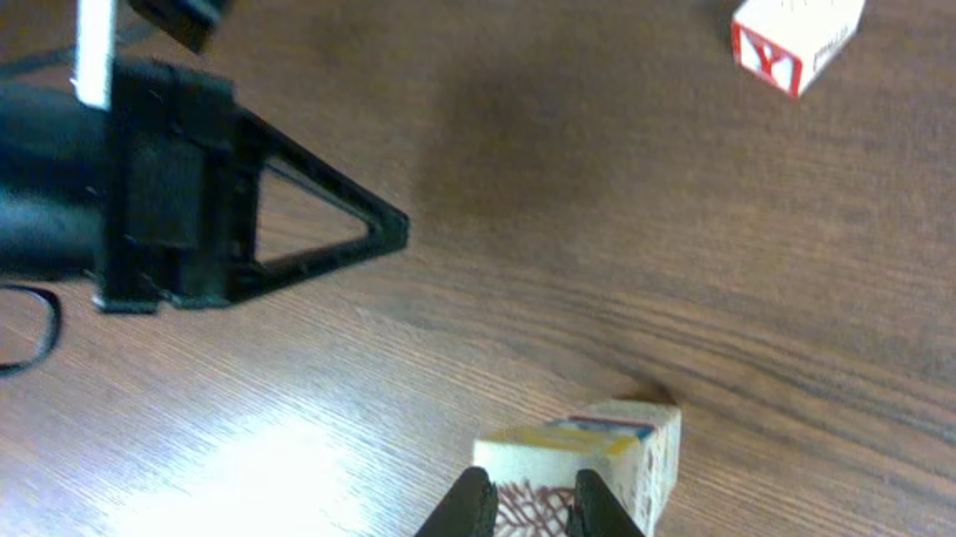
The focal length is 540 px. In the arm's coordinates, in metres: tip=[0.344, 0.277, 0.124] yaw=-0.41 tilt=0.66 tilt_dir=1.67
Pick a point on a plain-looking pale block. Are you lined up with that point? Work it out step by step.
Plain-looking pale block: pixel (792, 34)
Where the gripper would land if it went straight down: (542, 486)
Error right in the picture ≈ 0.059 m
Error up in the picture ≈ 0.139 m
Picture right, in the arm's axes = (cos(yaw), sin(yaw)) = (cos(-0.41), sin(-0.41)) = (0.917, -0.399)
Picture up, in the arm's axes = (-sin(yaw), cos(yaw)) = (0.399, 0.917)
Move = error right * picture right + error up * picture up = 0.059 * (0.917, -0.399) + 0.139 * (0.399, 0.917) = (0.110, 0.104) m
Target = tip + move = (0.344, 0.277) + (0.110, 0.104) = (0.454, 0.381) m
Length of the move = sqrt(0.110^2 + 0.104^2) = 0.151 m
Lined up (within 0.02 m)? 0.151 >= 0.02, so no
